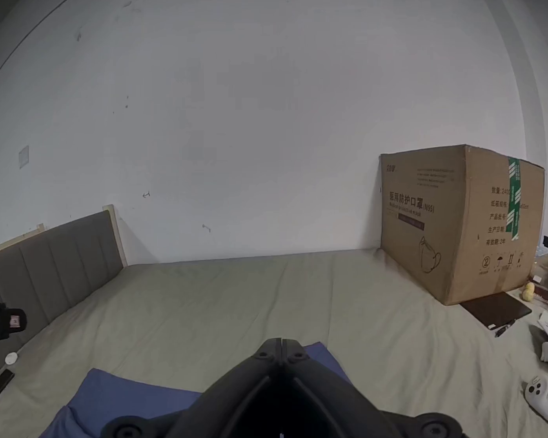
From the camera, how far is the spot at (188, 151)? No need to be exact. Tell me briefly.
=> In camera coordinates, the spot at (188, 151) has a depth of 1.07 m.
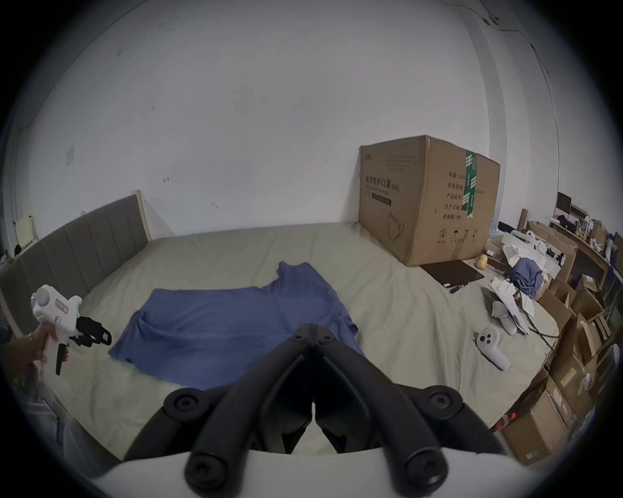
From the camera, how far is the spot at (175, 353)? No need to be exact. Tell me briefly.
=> In camera coordinates, the spot at (175, 353) has a depth of 0.31 m.
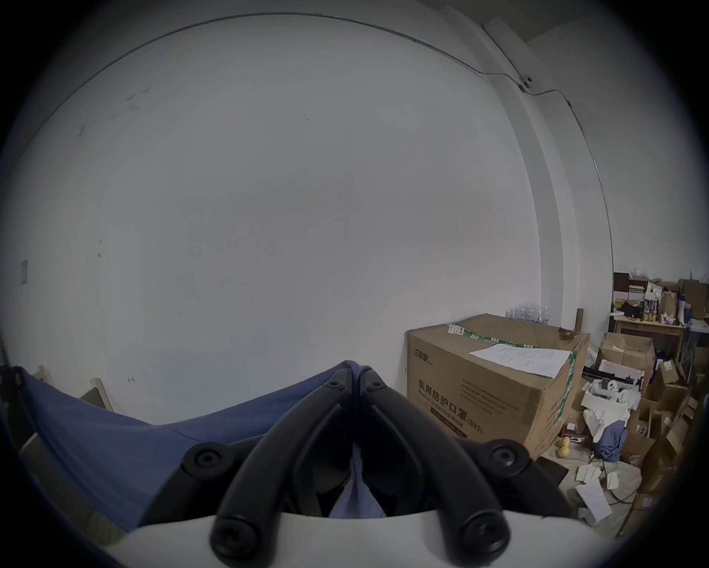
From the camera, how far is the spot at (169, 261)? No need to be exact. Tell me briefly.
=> In camera coordinates, the spot at (169, 261) has a depth of 0.57 m.
